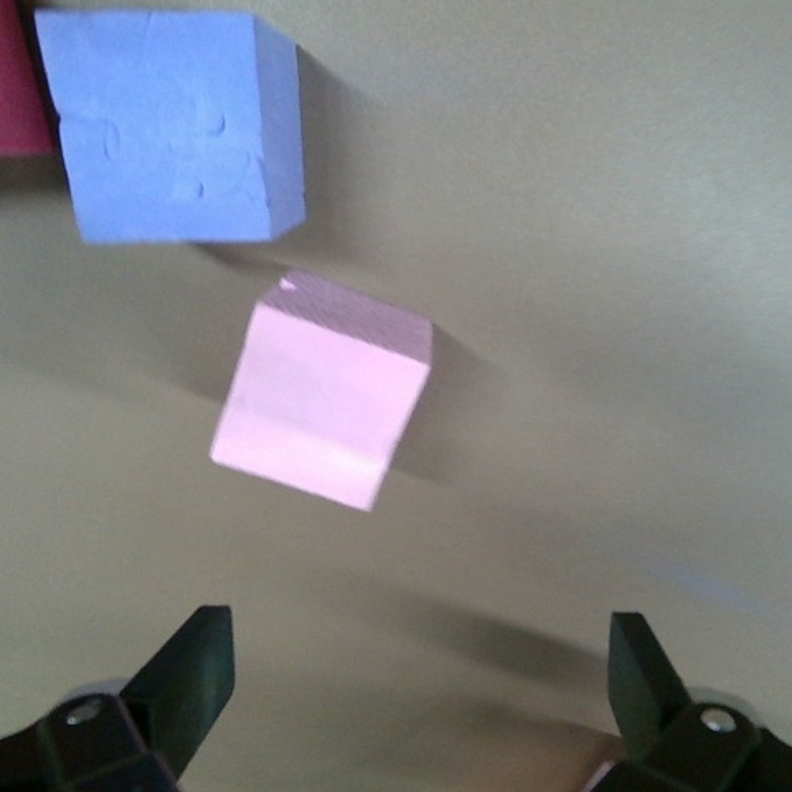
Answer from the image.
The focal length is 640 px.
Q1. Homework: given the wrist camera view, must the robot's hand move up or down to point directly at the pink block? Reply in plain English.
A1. In this camera frame, the fingers aim at the pink block once they move up.

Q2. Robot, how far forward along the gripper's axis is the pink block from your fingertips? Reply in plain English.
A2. Only counting the approach direction, the pink block is forward of the fingertip plane by 5.8 centimetres.

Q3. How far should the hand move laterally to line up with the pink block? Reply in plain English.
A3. Centering the tool tip on the pink block calls for a sideways translation of 3.7 centimetres to the left.

